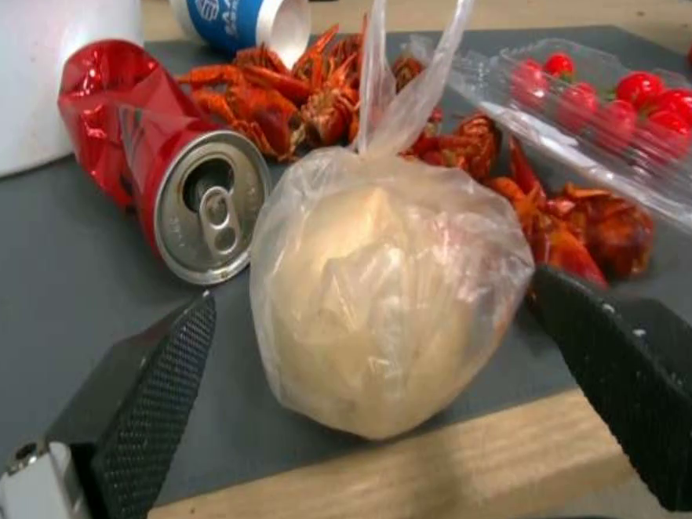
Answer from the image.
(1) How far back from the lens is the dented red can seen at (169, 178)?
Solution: 141 mm
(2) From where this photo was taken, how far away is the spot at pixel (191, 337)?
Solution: 102 mm
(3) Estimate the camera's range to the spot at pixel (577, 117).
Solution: 276 mm
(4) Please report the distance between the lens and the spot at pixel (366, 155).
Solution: 133 mm
